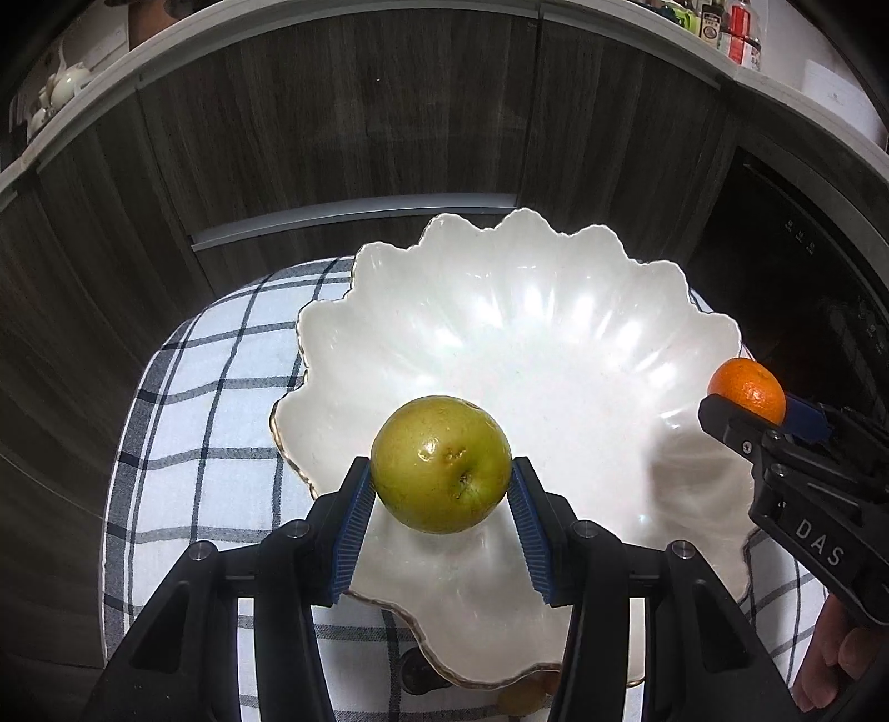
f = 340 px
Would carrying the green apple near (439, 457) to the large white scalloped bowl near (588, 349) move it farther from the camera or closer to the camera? Farther
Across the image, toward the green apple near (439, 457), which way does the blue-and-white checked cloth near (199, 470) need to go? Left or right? Right
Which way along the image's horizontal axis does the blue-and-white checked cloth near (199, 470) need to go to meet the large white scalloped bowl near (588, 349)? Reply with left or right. Right
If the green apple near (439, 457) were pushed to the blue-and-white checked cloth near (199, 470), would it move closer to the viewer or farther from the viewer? Farther
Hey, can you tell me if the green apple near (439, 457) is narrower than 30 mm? No
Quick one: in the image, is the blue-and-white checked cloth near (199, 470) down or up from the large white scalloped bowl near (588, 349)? Down
